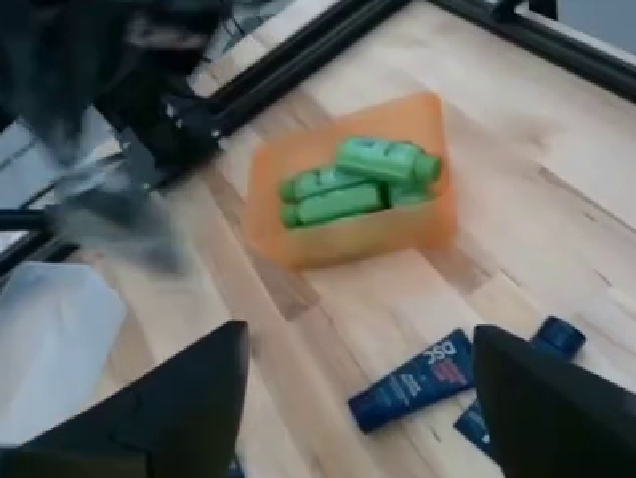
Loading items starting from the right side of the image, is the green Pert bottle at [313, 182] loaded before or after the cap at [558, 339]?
after
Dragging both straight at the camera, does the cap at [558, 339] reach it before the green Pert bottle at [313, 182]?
yes
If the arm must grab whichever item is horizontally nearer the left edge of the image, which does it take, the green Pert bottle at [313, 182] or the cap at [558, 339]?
the green Pert bottle
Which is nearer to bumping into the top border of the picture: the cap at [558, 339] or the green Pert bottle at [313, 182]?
the green Pert bottle
